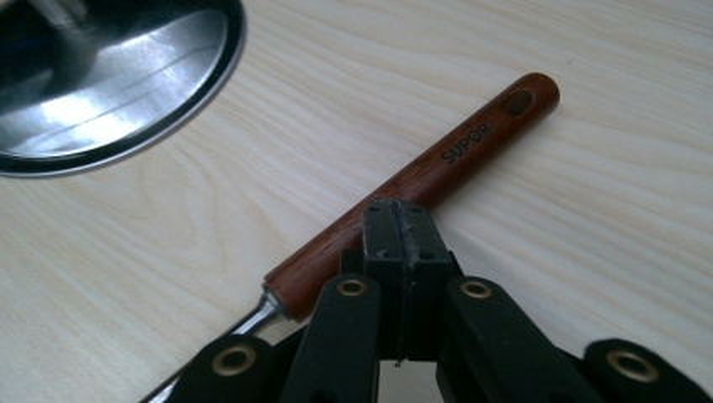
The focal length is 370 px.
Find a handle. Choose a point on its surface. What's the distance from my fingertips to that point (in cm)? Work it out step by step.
Where the fingertips would meet: at (384, 222), depth ≈ 11.2 cm
Handle: at (429, 178), depth ≈ 10.8 cm
Forward = object depth - fingertip depth = 10.8 - 11.2 = -0.4 cm
Right of the fingertips ≈ 1.3 cm
Down from the fingertips ≈ -1.3 cm
Distance = √(forward² + right² + down²) = √((-0.4)² + 1.3² + (-1.3)²) = 1.9 cm
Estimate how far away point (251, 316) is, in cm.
11.8
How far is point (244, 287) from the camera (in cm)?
12.3
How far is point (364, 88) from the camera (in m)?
0.160
